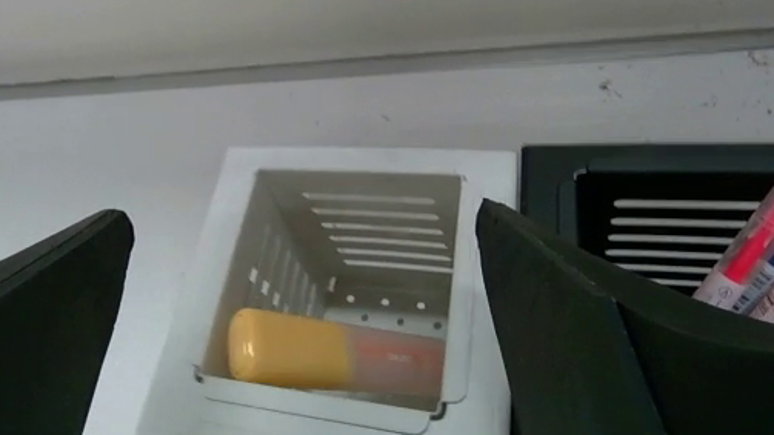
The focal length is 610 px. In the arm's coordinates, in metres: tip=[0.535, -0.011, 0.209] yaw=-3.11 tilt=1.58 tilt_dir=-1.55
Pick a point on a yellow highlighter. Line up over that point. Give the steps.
Yellow highlighter: pixel (285, 351)
Going straight down, the gripper lands at: (375, 347)
Gap right in the image ≈ -0.024 m
Gap up in the image ≈ -0.007 m
Image right, in the arm's axes = (cos(yaw), sin(yaw)) = (cos(-3.11), sin(-3.11)) = (-1.000, -0.032)
Image up, in the arm's axes = (-sin(yaw), cos(yaw)) = (0.032, -1.000)
Move = gap right × image right + gap up × image up = -0.024 × (-1.000, -0.032) + (-0.007) × (0.032, -1.000) = (0.024, 0.008) m
Goal = tip + move = (0.535, -0.011) + (0.024, 0.008) = (0.559, -0.003) m
Length of the move = √(0.024² + 0.008²) = 0.025 m
Lined up to begin with (within 0.02 m)? 0.025 ≥ 0.02, so no
